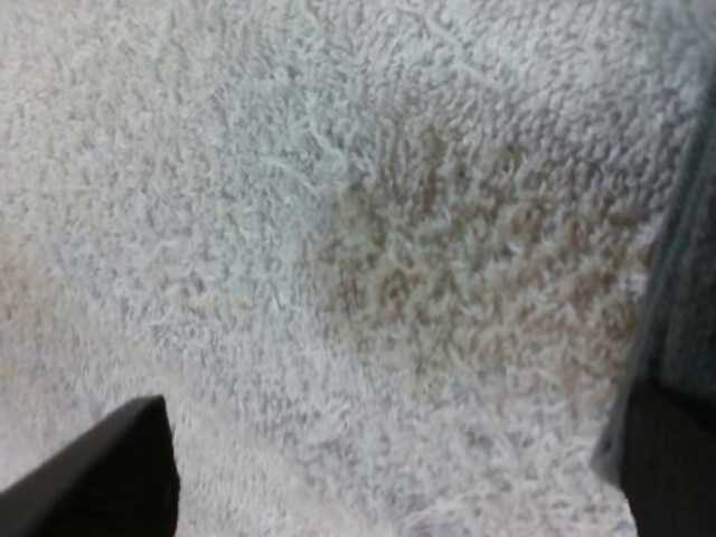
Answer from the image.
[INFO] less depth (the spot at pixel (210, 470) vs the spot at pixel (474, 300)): The spot at pixel (474, 300)
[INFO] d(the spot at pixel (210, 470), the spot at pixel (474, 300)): 11.3 cm
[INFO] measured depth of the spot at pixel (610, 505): 13.7 cm
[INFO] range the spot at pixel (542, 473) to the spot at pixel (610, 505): 1.5 cm
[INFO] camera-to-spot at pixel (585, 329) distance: 12.8 cm
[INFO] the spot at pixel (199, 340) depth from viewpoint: 18.8 cm
